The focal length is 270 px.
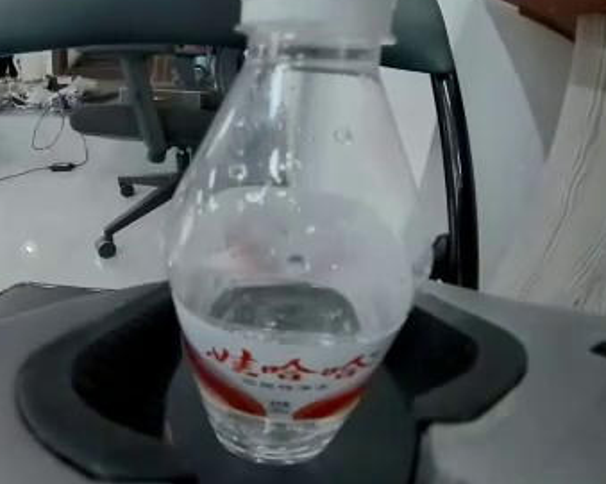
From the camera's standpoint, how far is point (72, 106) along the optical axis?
103.5cm

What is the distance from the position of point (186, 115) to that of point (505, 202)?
2.367ft

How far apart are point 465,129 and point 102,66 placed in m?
3.867

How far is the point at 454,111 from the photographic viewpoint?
17.2 cm

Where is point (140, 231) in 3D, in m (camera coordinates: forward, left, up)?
(0.876, 0.571, 0.011)

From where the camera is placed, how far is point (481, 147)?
0.817 ft

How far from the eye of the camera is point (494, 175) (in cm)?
25.9

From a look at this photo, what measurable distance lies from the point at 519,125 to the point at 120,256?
0.998 m

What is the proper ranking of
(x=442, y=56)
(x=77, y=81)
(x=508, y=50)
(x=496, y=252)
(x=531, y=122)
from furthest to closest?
(x=77, y=81)
(x=496, y=252)
(x=531, y=122)
(x=508, y=50)
(x=442, y=56)

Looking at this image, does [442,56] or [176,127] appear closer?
[442,56]

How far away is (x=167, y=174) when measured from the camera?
3.349 ft

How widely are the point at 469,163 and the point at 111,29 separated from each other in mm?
271

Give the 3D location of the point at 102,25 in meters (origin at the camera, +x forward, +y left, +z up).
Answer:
(0.107, 0.130, 0.128)

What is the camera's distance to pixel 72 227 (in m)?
0.853

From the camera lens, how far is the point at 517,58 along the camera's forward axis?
191 mm

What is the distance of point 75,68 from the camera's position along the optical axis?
7.101ft

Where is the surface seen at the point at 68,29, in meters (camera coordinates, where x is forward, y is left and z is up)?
(0.099, 0.154, 0.124)

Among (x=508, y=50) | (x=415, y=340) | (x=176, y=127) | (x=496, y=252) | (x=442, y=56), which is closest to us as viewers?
(x=415, y=340)

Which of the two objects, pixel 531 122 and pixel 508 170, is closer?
pixel 531 122

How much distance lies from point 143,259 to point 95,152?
888 millimetres

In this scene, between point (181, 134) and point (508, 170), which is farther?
point (181, 134)

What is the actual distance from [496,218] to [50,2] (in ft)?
1.471

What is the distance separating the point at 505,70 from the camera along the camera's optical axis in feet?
0.666
